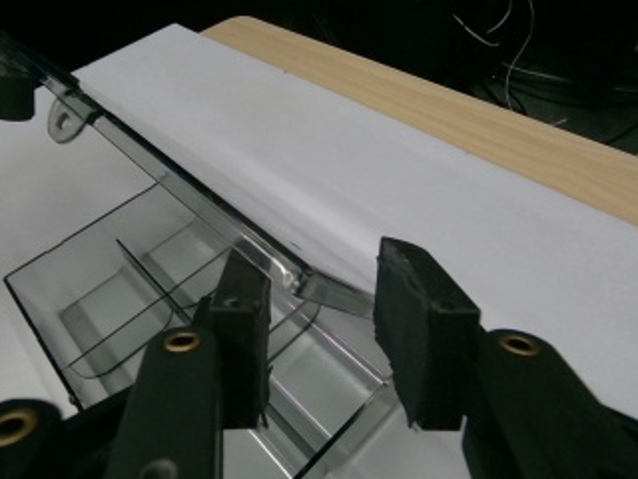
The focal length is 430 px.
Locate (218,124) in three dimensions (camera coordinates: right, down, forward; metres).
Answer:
(-0.090, -0.102, 0.380)

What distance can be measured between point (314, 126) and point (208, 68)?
161mm

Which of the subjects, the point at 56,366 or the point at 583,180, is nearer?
the point at 56,366

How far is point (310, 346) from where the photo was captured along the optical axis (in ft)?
0.763

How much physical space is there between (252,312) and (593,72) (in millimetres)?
1638

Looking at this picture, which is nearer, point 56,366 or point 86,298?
point 56,366

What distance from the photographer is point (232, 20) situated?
57.1cm

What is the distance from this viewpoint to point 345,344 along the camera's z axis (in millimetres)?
231

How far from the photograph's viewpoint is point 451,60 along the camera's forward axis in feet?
4.636

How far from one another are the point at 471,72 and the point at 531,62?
0.274 m

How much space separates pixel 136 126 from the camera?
38.9 cm

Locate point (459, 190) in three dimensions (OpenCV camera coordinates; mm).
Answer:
(96, -34, 309)

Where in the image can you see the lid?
(178,190)

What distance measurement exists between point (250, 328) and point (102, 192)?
1.016 feet

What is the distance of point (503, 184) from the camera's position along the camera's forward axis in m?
0.311

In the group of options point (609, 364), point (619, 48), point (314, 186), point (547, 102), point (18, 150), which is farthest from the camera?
point (547, 102)

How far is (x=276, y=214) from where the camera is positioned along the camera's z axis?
30.4cm

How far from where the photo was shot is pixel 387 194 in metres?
0.310
